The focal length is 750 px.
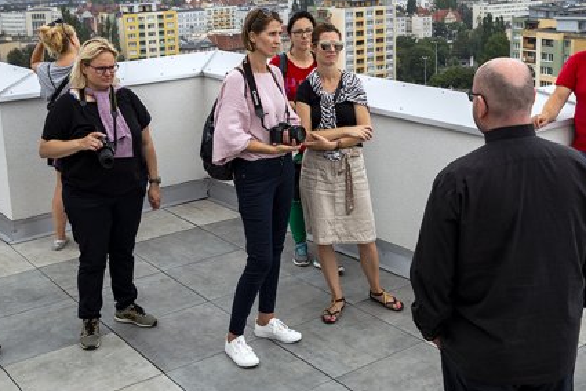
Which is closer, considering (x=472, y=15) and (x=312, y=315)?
(x=312, y=315)

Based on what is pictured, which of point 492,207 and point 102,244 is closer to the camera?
point 492,207

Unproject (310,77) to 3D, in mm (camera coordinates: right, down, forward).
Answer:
(98, -629, 3986)

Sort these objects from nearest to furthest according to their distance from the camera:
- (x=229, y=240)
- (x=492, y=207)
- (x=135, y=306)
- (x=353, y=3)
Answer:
1. (x=492, y=207)
2. (x=135, y=306)
3. (x=229, y=240)
4. (x=353, y=3)

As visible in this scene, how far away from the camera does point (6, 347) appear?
4.05m

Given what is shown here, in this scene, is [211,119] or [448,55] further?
[448,55]

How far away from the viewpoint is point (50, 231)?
18.8 feet

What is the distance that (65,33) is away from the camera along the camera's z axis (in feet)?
16.1

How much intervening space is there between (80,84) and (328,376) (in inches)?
71.6

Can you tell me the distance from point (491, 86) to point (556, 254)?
1.51ft

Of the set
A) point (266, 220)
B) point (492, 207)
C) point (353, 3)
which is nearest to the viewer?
point (492, 207)

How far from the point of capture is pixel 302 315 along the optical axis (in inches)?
167

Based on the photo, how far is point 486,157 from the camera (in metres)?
1.85

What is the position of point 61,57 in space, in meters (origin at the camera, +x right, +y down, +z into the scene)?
(-1.47, -0.89, 4.89)

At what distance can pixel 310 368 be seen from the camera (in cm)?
367

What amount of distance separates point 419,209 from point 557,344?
2.60m

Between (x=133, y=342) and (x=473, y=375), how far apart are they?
2427 millimetres

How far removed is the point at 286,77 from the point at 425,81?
1.33 meters

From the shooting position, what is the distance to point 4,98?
5257 mm

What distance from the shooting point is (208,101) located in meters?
6.19

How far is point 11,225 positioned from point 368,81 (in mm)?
2700

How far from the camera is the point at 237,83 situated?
3.52 meters

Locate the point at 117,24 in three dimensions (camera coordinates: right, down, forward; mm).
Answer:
(-1572, -1554, 6856)
